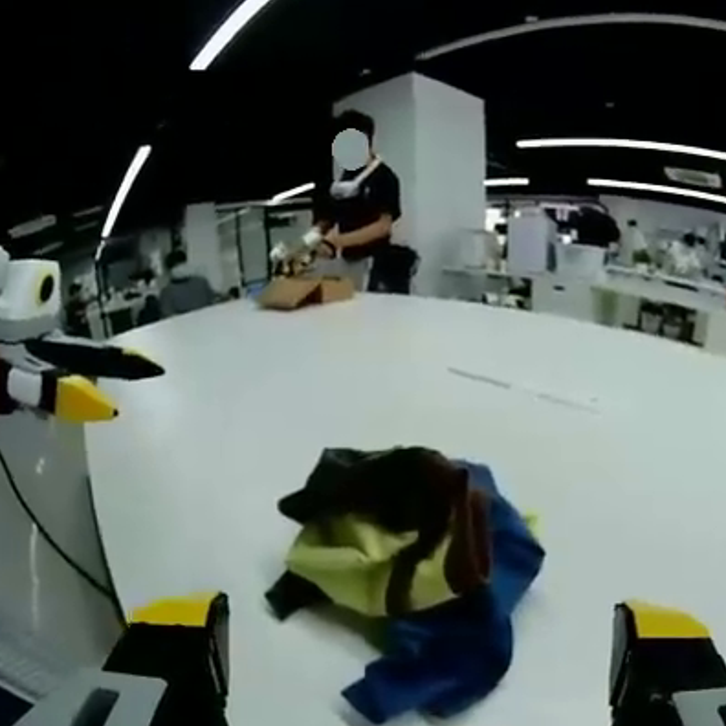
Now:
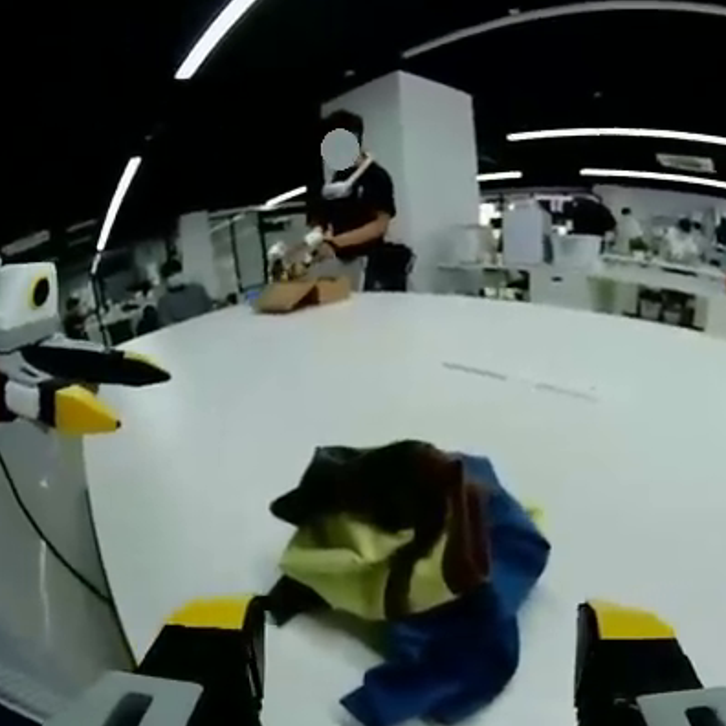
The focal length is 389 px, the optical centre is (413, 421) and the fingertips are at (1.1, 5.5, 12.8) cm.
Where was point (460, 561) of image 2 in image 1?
[463, 563]
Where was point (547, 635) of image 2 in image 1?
[539, 635]
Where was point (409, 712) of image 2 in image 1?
[407, 704]
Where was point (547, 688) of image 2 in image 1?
[539, 686]
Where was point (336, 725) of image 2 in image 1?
[336, 715]
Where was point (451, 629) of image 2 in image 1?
[451, 627]
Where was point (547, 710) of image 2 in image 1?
[539, 707]
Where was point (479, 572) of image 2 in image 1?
[480, 574]
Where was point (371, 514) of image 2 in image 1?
[376, 515]
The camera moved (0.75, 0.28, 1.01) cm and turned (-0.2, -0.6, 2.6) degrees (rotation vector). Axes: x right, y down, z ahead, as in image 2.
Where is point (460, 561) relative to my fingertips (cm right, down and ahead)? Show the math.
Same point in image 1: (463, 563)
Lens distortion: too large to triangulate
Depth ≈ 17.8 cm
Right of the camera ≈ 2.3 cm
Down from the camera ≈ 6.8 cm
Offset = (right, down, depth) − fingertips = (2.3, 6.8, 17.8) − (1.1, 5.5, 12.8) = (1.2, 1.3, 5.0) cm
Is that point where the fingertips would close? no
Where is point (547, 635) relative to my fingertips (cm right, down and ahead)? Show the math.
Same point in image 1: (539, 635)
Lens distortion: too large to triangulate
Depth ≈ 19.3 cm
Right of the camera ≈ 7.8 cm
Down from the camera ≈ 12.5 cm
Offset = (right, down, depth) − fingertips = (7.8, 12.5, 19.3) − (1.1, 5.5, 12.8) = (6.7, 7.0, 6.5) cm
Is that point where the fingertips would close? no
